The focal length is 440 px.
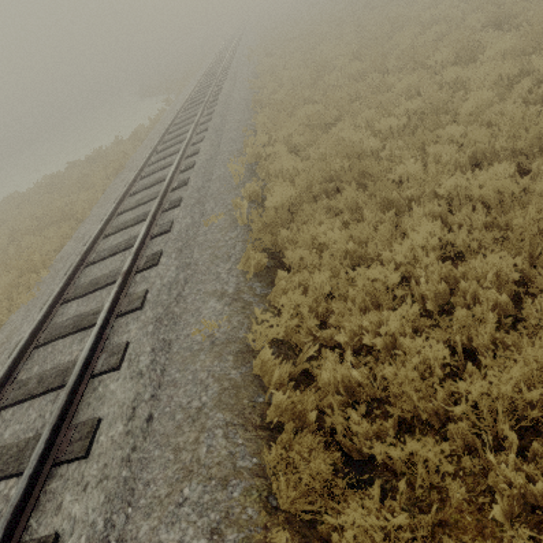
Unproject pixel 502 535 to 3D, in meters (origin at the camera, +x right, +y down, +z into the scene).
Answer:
(1.57, 1.80, 3.03)

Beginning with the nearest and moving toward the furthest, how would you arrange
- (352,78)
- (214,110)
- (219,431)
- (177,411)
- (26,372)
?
(219,431)
(177,411)
(26,372)
(352,78)
(214,110)

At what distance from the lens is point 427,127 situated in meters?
8.10

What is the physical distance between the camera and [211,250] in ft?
23.9

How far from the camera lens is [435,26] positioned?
13.0m

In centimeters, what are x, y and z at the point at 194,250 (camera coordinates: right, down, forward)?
(-135, -35, 756)

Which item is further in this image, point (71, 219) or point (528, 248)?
point (71, 219)

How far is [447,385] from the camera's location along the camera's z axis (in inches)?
147

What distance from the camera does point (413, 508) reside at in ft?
11.1

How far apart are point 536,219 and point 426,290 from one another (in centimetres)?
141

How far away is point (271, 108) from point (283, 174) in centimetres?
591

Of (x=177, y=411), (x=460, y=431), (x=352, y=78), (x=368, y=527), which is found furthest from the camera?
(x=352, y=78)

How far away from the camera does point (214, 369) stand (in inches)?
189

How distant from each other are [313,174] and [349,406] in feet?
15.9

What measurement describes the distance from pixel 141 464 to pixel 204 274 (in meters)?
3.20

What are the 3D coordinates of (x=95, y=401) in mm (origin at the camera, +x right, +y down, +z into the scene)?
(-2061, 1511, 4936)

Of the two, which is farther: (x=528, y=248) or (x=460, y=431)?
(x=528, y=248)

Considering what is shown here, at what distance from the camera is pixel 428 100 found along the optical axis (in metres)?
8.84

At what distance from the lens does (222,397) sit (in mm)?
4428

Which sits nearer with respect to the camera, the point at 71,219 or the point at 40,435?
the point at 40,435

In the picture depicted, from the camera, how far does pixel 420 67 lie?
37.3 ft
